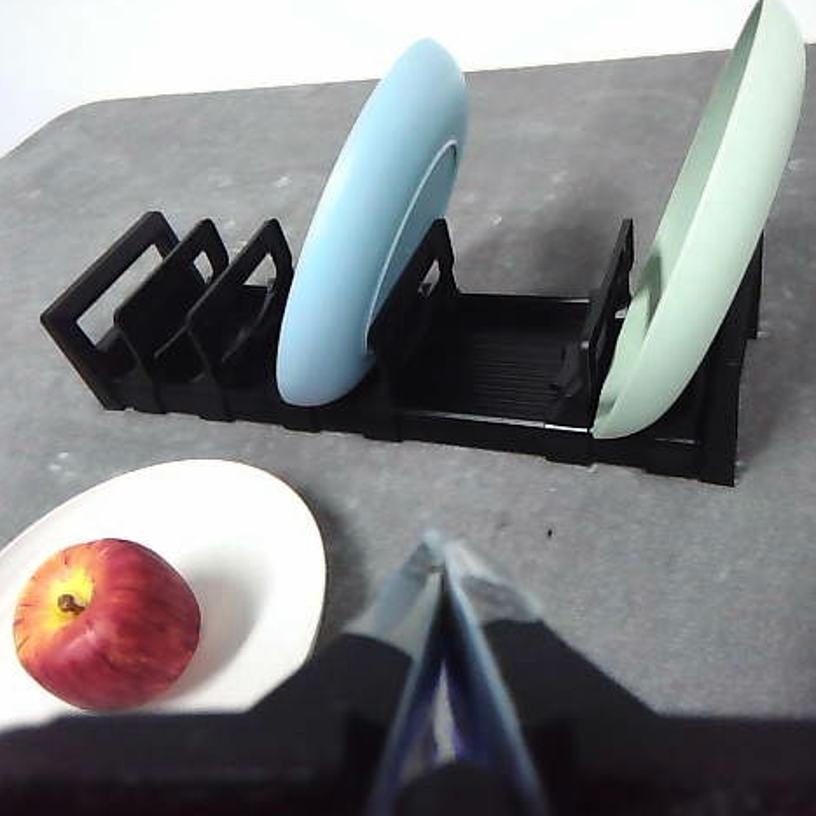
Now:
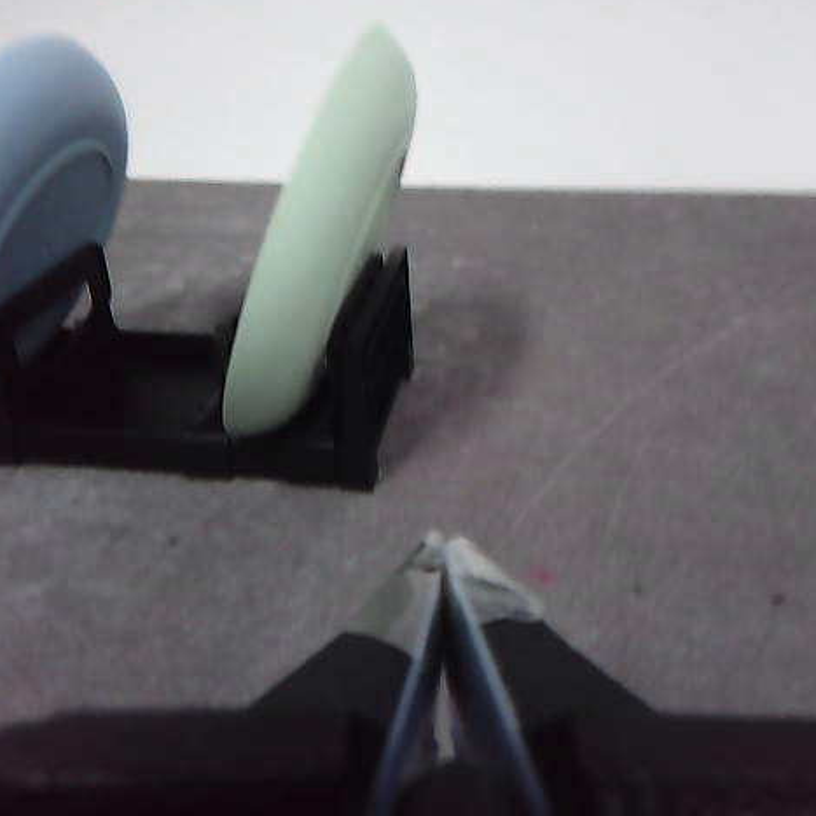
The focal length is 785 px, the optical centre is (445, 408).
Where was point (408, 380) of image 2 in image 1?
[754, 339]
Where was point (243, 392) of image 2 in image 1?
[623, 423]
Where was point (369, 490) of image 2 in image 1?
[731, 485]
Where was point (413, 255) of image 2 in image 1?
hidden
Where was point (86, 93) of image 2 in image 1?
[445, 105]
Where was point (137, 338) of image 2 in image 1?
[477, 297]
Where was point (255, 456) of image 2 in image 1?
[615, 448]
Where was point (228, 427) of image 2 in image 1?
[598, 437]
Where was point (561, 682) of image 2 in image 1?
on the gripper
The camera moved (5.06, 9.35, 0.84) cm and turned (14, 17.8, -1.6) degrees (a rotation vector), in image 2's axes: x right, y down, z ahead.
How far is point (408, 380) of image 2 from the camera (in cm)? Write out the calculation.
Same point in image 1: (754, 339)
Lens distortion: small
Without the rotation = (754, 339) rotated by (-14, -17.8, 1.6) degrees = (495, 537)
Parallax in y = 537 - 380 = 157 px
Pixels from centre = 537 - 408 = 129 px
Depth = (focal length · move down - pixels from centre · move ahead) / parallax = (785 · 9.35 - 129 · 0.84) / 157 = (7339.75 - 108.36) / 157 = 7231.39 / 157 = 46.1 cm
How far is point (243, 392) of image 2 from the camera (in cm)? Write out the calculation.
Same point in image 1: (623, 423)
Lens distortion: small
Without the rotation = (623, 423) rotated by (-14, -17.8, 1.6) degrees = (373, 620)
Parallax in y = 620 - 392 = 228 px
Pixels from centre = 620 - 408 = 212 px
Depth = (focal length · move down - pixels from centre · move ahead) / parallax = (785 · 9.35 - 212 · 0.84) / 228 = (7339.75 - 178.08) / 228 = 7161.67 / 228 = 31.4 cm
